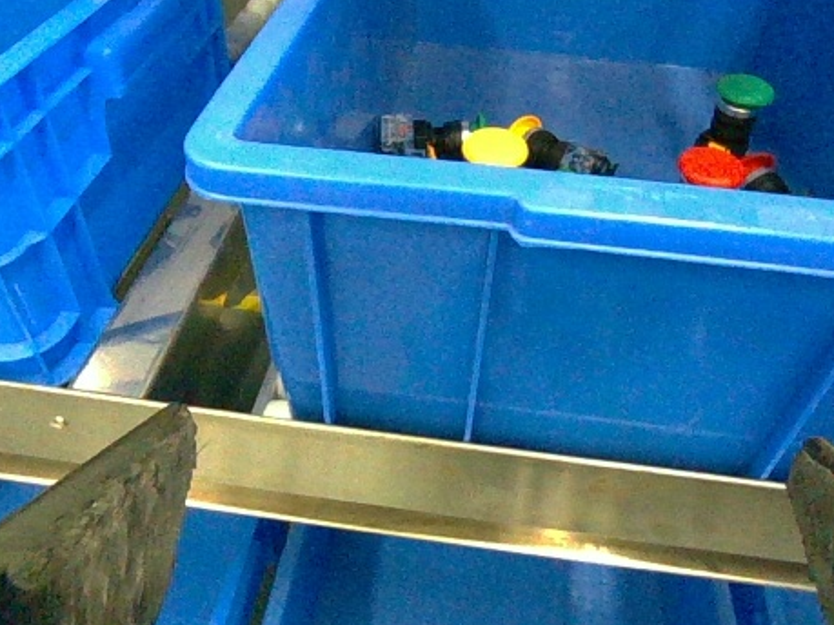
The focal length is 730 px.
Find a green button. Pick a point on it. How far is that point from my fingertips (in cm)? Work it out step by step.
Where the fingertips would meet: pixel (488, 432), depth ≈ 10.2 cm
Green button: pixel (742, 89), depth ≈ 55.1 cm
Forward = object depth − fingertip depth = 55.1 − 10.2 = 44.9 cm
Right of the fingertips ≈ 23.4 cm
Down from the fingertips ≈ -16.7 cm
Straight-line distance = √(forward² + right² + down²) = √(44.9² + 23.4² + (-16.7)²) = 53.3 cm
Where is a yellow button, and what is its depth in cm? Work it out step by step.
Pixel: (500, 148)
Opposite edges: (462, 147), (527, 147)
Apparent size = 527 − 462 = 65 px
Physical size ≈ 4.5 cm
Depth = focal length × physical size / apparent size = 730 × 4.5 / 65 = 50.5 cm
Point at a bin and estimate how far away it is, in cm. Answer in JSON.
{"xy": [35, 48], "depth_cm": 31.5}
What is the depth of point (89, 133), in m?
0.372
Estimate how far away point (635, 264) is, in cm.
25.5
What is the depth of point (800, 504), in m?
0.098
